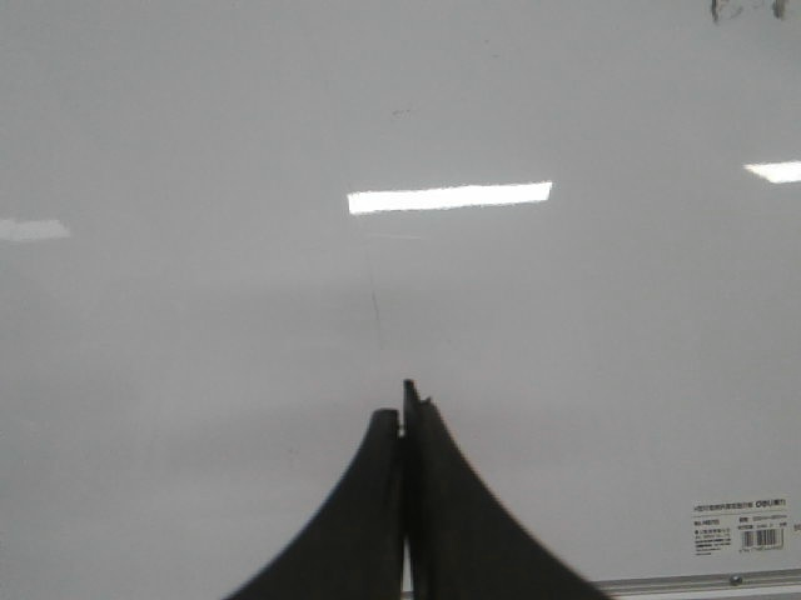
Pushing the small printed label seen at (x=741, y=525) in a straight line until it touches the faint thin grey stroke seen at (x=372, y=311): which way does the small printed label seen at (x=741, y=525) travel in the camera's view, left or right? left
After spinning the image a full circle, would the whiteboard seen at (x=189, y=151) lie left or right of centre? left
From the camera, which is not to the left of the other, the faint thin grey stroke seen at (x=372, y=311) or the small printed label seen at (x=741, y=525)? the small printed label
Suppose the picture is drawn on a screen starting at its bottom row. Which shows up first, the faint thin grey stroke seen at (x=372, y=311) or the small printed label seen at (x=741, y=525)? the small printed label
